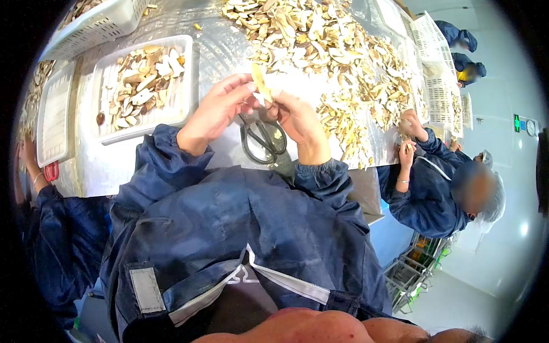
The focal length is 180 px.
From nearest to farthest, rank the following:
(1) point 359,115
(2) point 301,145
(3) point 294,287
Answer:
(3) point 294,287 < (2) point 301,145 < (1) point 359,115

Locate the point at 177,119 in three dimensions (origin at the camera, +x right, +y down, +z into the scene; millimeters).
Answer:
(-221, -110, 303)

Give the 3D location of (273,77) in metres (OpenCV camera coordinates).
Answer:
(-0.025, -0.225, 0.376)

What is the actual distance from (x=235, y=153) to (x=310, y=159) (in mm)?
164

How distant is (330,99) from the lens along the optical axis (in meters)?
0.45

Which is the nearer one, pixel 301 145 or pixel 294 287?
pixel 294 287

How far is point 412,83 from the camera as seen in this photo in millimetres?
646

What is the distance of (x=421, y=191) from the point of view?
0.59 m

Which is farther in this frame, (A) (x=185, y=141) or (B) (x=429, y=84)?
(B) (x=429, y=84)

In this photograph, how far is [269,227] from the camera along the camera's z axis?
18.2 cm

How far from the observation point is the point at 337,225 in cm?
26.1

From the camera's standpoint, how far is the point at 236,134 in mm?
368

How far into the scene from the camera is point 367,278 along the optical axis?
0.18 meters

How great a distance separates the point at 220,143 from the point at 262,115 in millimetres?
112

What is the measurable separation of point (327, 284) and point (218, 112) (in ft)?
0.90

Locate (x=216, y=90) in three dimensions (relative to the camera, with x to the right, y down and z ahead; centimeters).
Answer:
(-11.3, -13.6, 25.3)

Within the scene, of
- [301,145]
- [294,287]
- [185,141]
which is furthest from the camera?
[301,145]

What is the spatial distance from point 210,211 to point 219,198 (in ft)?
0.06

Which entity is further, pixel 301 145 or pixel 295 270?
pixel 301 145

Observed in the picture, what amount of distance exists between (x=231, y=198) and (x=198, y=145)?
13.0cm

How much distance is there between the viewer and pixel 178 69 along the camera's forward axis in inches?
10.41

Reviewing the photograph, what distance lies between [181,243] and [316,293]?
144 mm

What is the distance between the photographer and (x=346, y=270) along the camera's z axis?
0.598ft
